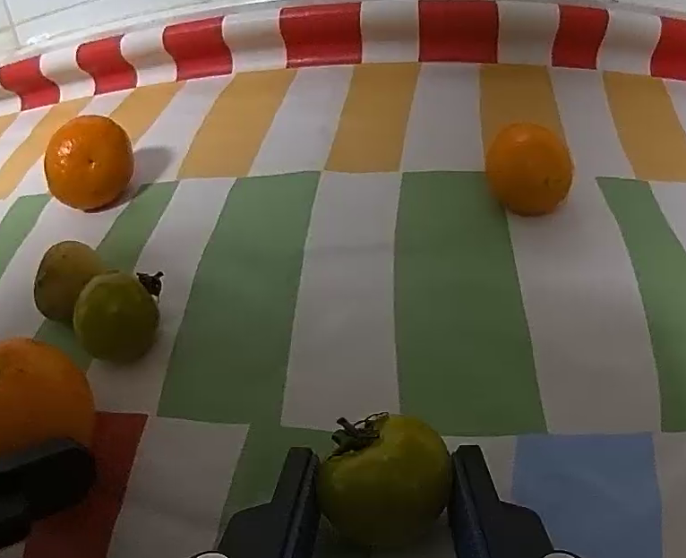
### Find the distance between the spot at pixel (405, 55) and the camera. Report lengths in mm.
Looks like 292 mm.

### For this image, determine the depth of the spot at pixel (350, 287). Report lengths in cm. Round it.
It's 18 cm away.

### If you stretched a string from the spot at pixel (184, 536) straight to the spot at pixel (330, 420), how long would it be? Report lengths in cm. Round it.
Roughly 5 cm in a straight line.

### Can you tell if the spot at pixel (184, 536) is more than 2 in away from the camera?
yes

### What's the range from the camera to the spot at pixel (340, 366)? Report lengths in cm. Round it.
That's 16 cm.

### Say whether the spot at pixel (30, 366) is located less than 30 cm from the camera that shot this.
yes

